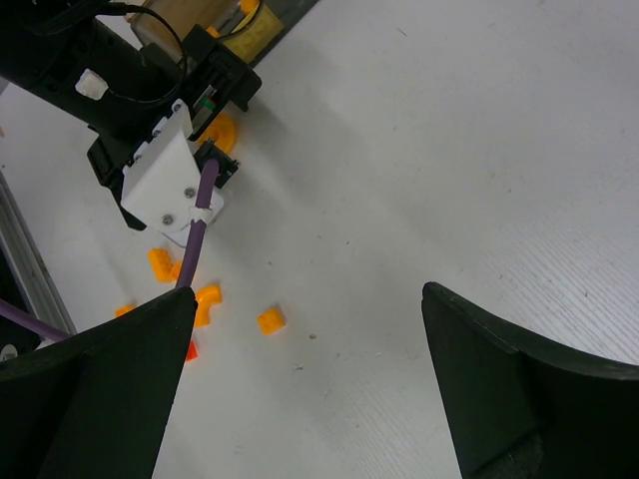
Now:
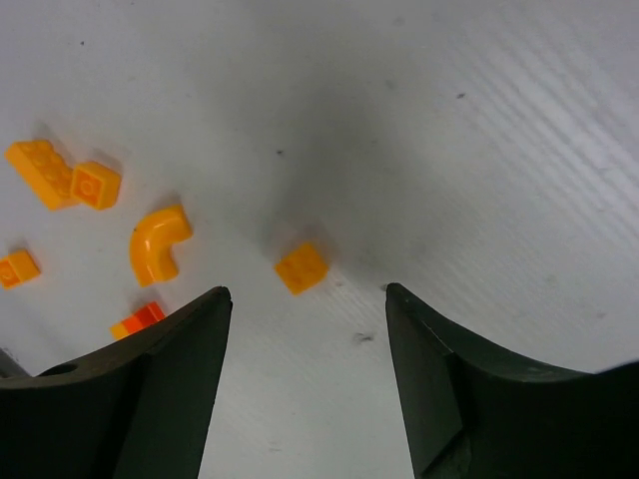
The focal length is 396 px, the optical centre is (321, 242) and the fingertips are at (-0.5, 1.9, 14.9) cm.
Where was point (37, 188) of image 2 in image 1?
[155, 270]
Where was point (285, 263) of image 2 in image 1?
[261, 316]
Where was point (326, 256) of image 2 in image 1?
[284, 316]
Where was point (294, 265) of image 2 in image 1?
[265, 318]
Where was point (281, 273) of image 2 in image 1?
[259, 321]
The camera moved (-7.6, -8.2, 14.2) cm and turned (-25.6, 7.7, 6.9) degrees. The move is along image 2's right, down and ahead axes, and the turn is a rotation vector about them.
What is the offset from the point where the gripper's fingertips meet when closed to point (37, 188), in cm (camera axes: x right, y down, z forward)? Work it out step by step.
In image 1: (155, 270)
Lens distortion: small
Corrected for the turn = (155, 270) rotated by (25.6, -7.7, -6.9) degrees = (68, 108)
Disparity in y = 108 − 188 = -80 px
Pixels from centre = 108 − 242 = -134 px
Depth = (focal length × move down − pixels from centre × move ahead) ÷ disparity = (396 × (-8.2) − (-134) × 14.2) ÷ (-80) = (-3247.2 − (-1902.8)) ÷ (-80) = -1344.4 ÷ (-80) = 16.8 cm
Right of the camera ≈ -12.2 cm
Down from the camera ≈ -2.4 cm
From the fingertips = (right, down, depth) − fingertips = (-12.2, -2.4, 16.8) − (-0.5, 1.9, 14.9) = (-11.7, -4.3, 1.9) cm
Between the fingers? no
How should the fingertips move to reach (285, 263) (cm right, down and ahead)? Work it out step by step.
In image 1: (261, 316)
Lens distortion: small
Corrected for the turn = (261, 316) rotated by (25.6, -7.7, -6.9) degrees = (202, 146)
Disparity in y = 146 − 263 = -117 px
Pixels from centre = 146 − 242 = -96 px
Depth = (focal length × move down − pixels from centre × move ahead) ÷ disparity = (396 × (-8.2) − (-96) × 14.2) ÷ (-117) = (-3247.2 − (-1363.2)) ÷ (-117) = -1884 ÷ (-117) = 16.1 cm
Right of the camera = (x − centre x) × depth ÷ focal length = (285 − 321) × 16.1 ÷ 396 = -1.5 cm
Down from the camera = (y − centre y) × depth ÷ focal length = (263 − 242) × 16.1 ÷ 396 = 0.9 cm
From the fingertips = (right, down, depth) − fingertips = (-1.5, 0.9, 16.1) − (-0.5, 1.9, 14.9) = (-1.0, -1.0, 1.2) cm
Between the fingers? no
